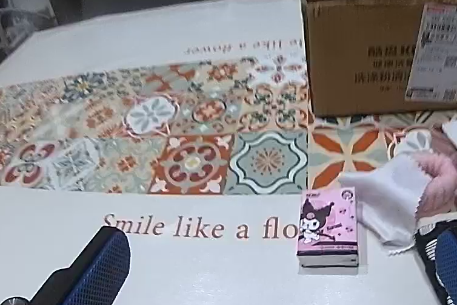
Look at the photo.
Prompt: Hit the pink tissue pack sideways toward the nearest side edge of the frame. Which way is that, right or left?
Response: right

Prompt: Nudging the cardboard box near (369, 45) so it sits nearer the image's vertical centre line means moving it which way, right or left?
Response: left

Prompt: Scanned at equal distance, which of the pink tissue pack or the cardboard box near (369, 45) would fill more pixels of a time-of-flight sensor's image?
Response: the cardboard box

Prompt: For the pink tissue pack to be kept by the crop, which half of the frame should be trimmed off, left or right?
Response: left

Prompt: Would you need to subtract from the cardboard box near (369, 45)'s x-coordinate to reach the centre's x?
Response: yes

